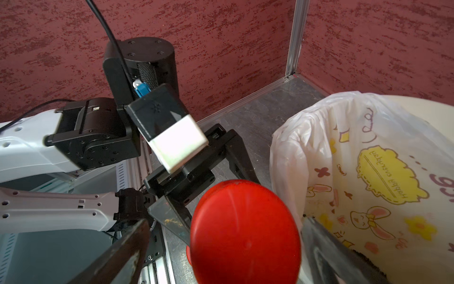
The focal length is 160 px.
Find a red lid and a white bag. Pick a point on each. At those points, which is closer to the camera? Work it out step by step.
Red lid: pixel (245, 238), depth ≈ 8.8 cm
White bag: pixel (361, 163), depth ≈ 26.6 cm
Depths: 8.8 < 26.6
Closer to the camera: red lid
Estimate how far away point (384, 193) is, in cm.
27.1
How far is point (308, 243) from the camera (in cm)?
9.0
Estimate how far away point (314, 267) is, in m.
0.083
